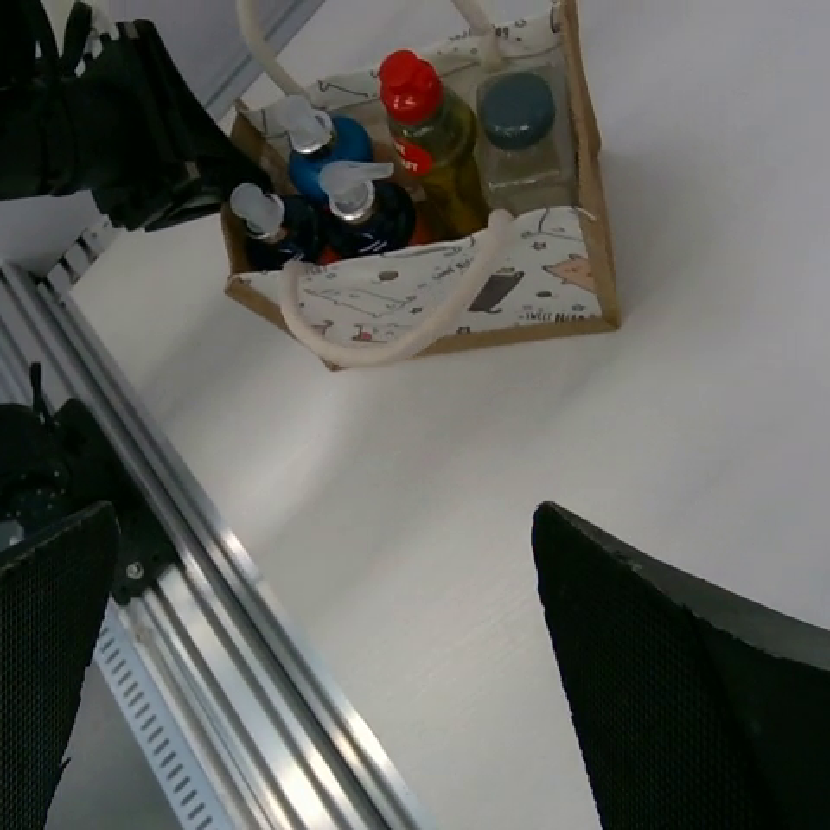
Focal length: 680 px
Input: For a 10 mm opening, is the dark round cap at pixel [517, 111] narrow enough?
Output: no
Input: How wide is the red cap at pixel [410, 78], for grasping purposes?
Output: 34 mm
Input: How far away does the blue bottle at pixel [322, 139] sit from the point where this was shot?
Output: 390 mm
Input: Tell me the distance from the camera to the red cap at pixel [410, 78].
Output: 327 mm
